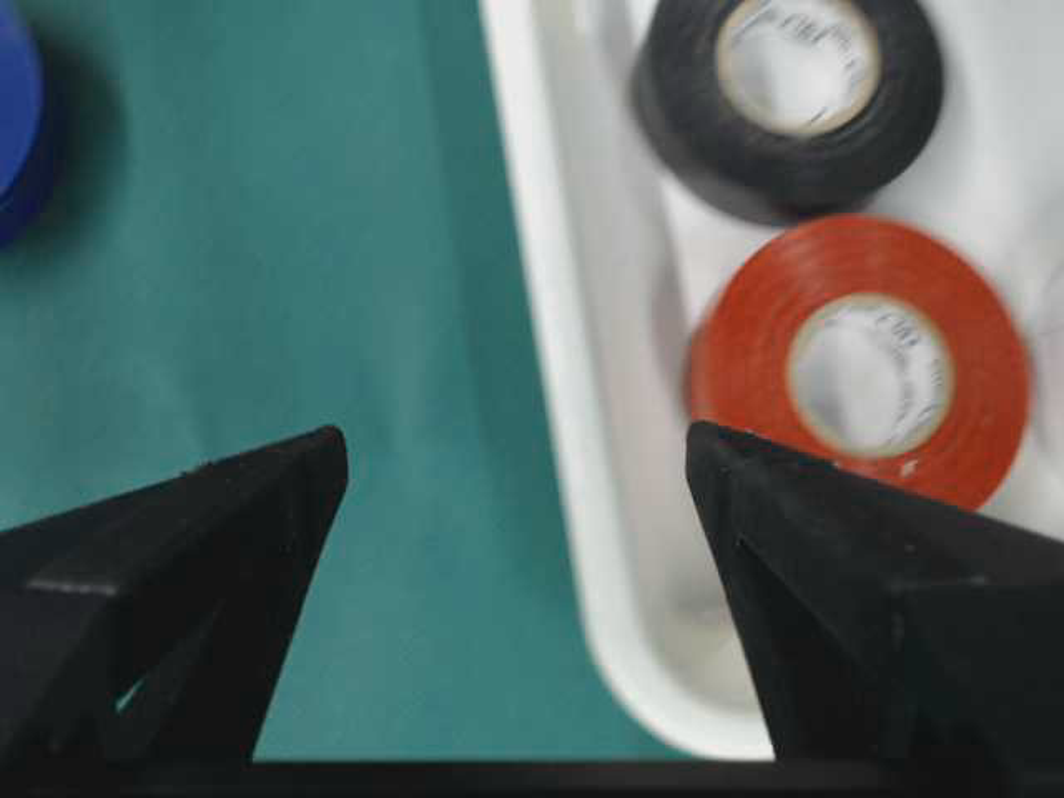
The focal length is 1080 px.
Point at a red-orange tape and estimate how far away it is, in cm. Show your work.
Location: (748, 356)
Endpoints: (718, 295), (1030, 398)
Apparent size = √((1030 − 718)² + (398 − 295)²) = 329 px
Real size ≈ 7.4 cm
Depth = focal length × real size ÷ apparent size = 1080 × 7.4 ÷ 329 = 24.3 cm
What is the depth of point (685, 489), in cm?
25.1
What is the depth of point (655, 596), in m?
0.238
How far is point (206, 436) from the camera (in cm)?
24.6
